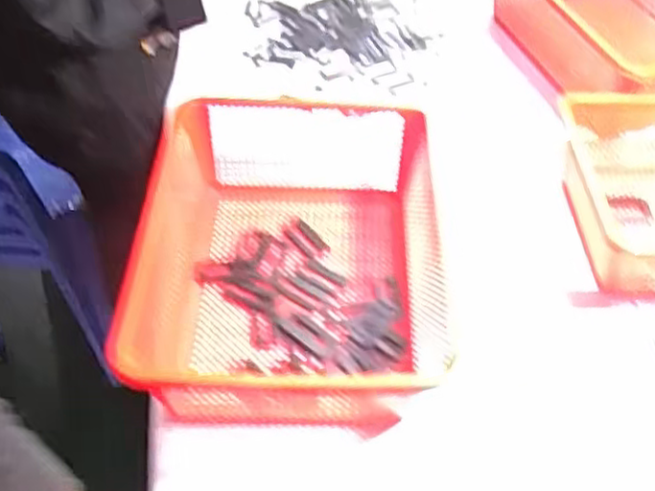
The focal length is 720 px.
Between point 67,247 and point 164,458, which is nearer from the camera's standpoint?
point 164,458

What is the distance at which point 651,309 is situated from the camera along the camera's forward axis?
74.0cm

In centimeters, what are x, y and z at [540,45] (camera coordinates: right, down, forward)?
(30.6, -28.8, 102.7)

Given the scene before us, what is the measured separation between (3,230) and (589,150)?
3.018 feet

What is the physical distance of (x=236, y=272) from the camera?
2.434 ft

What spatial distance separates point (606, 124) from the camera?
3.005 ft

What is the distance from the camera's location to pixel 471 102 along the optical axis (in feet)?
3.011

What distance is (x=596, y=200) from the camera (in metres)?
0.863

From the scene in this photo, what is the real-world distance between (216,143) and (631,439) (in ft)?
1.682

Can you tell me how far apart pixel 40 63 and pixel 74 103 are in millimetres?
57

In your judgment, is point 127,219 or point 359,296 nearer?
point 359,296

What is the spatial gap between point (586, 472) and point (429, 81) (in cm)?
58.7

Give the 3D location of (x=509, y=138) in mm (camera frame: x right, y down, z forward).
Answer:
(219, -129, 860)

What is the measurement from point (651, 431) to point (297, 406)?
0.324 m

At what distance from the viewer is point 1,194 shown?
1.100 m

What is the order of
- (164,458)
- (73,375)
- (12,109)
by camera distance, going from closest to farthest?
(164,458) < (12,109) < (73,375)

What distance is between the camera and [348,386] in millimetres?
539

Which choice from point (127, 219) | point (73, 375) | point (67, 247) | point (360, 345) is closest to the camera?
point (360, 345)

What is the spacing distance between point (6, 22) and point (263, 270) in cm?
37.2

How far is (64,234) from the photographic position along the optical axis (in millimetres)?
1182

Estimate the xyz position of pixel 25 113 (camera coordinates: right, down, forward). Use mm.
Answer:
(-369, -161, 909)

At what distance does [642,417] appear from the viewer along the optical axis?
2.161ft

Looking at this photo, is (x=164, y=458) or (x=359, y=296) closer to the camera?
(x=164, y=458)
